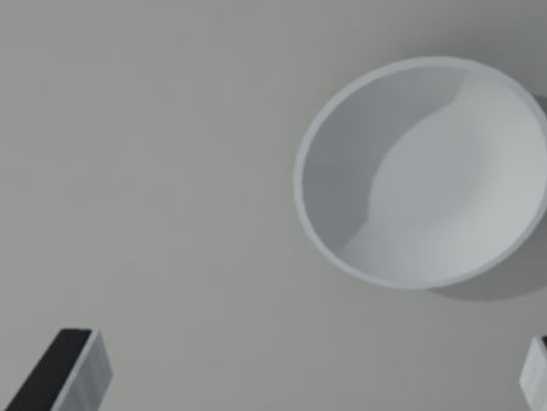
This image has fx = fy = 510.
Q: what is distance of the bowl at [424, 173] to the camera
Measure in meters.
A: Close to 0.20 m.
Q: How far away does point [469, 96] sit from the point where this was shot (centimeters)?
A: Approximately 18 cm.
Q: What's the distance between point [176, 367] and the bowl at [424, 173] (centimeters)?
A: Around 17 cm, point to point.
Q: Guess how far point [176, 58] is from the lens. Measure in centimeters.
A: 19 cm or so.
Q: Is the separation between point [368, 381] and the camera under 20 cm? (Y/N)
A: N.
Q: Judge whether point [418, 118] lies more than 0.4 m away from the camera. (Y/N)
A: N.
